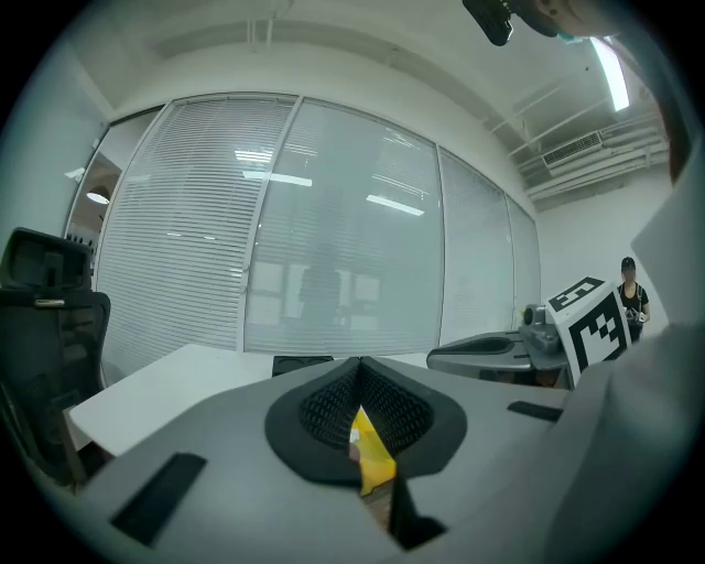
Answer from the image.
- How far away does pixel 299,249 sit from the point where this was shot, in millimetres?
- about 719 mm
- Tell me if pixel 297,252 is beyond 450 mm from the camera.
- yes
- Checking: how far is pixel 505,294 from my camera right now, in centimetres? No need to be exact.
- about 124 cm
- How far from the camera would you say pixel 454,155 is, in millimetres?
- about 1123 mm
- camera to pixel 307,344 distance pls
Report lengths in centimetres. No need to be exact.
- about 71 cm
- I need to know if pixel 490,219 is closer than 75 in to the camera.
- yes
